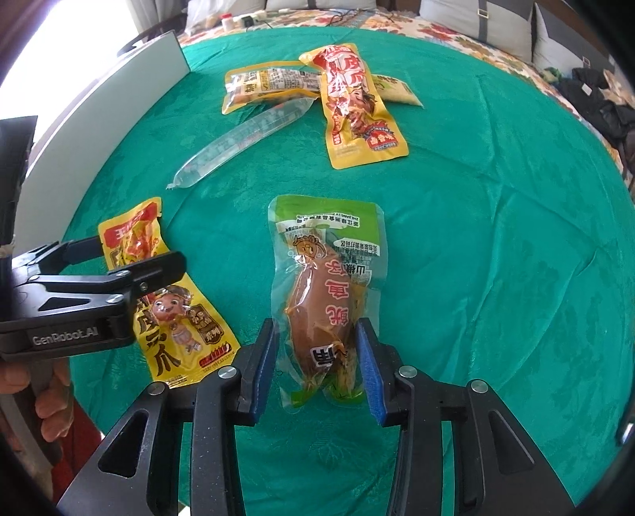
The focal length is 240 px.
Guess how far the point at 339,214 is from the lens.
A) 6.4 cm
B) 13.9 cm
B
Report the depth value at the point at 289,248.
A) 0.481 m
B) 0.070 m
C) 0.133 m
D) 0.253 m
C
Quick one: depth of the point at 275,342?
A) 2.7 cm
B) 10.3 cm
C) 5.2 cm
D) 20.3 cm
B
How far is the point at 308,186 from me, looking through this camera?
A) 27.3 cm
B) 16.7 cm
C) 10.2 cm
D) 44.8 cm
B
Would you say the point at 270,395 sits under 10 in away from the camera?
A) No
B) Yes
B
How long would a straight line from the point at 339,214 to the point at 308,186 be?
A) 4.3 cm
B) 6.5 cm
A
